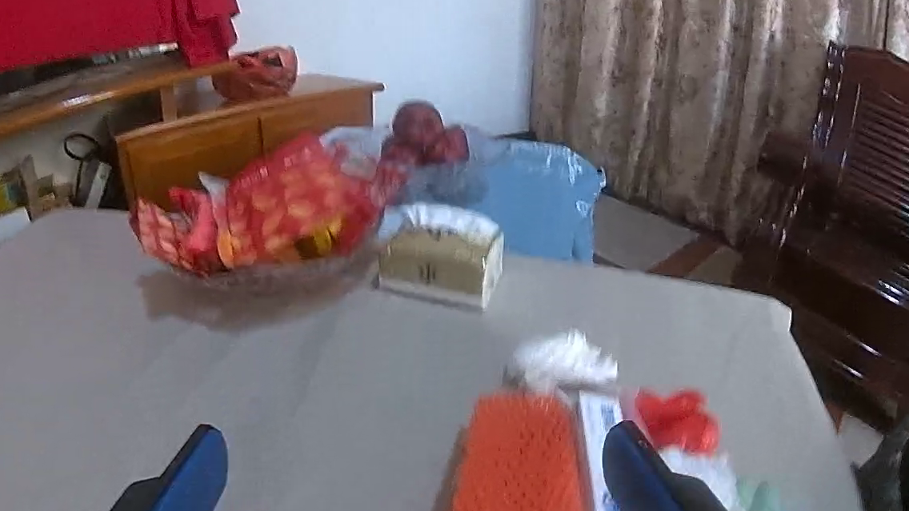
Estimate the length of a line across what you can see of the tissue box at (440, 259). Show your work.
Real size ≈ 10.1 cm
Opposite edges: (432, 300), (452, 207)
Size in the image = √((452 - 432)² + (300 - 207)²) = 95 px
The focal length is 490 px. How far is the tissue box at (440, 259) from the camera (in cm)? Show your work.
Depth = focal length × real size / size in the image = 490 × 10.1 / 95 = 52.1 cm
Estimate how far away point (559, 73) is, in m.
2.26
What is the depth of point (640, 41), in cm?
183.2
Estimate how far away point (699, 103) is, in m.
1.72
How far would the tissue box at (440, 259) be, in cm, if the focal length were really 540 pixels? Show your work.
Depth = focal length × real size / size in the image = 540 × 10.1 / 95 = 57.4 cm
